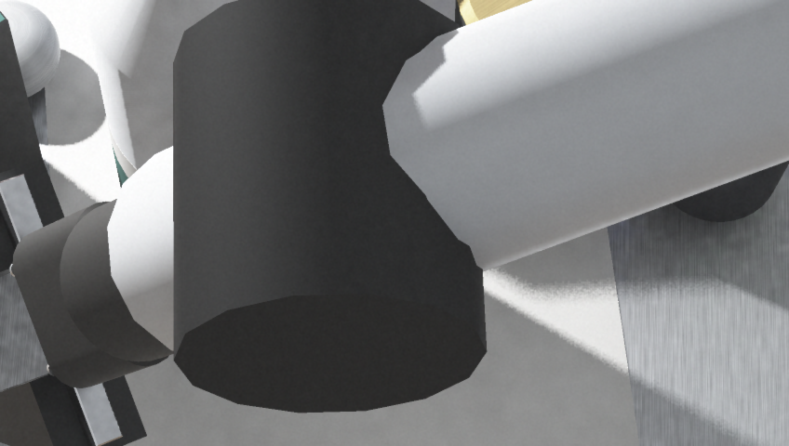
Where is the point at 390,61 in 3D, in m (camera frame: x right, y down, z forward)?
(-0.001, -0.043, 0.779)

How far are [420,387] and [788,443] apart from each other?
40.4cm

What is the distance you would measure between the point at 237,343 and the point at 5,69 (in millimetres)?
359

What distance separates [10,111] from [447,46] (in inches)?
15.28

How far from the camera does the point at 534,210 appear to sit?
769 mm

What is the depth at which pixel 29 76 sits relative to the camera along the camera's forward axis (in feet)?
3.99

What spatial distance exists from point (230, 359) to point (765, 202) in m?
0.48

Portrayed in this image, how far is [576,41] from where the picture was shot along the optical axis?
2.504 feet

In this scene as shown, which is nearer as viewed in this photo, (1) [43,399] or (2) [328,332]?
(2) [328,332]

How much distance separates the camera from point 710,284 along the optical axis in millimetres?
1207

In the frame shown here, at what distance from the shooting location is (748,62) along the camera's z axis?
0.75 metres

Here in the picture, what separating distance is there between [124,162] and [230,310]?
1.055 ft

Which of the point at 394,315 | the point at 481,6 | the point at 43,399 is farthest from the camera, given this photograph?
the point at 481,6

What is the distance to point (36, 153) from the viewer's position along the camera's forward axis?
117.3cm

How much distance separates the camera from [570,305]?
120.2 cm

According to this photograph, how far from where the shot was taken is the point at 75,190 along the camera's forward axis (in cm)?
122.5

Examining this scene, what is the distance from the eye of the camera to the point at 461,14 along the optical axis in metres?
1.14

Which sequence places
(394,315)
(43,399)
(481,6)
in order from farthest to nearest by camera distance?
(481,6), (43,399), (394,315)

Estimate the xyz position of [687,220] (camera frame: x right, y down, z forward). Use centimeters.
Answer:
(12.3, -0.1, 121.9)

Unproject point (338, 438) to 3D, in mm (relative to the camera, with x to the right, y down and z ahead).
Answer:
(-23, 87, 1177)

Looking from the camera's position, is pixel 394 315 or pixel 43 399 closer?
pixel 394 315

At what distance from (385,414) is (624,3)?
1.452 ft
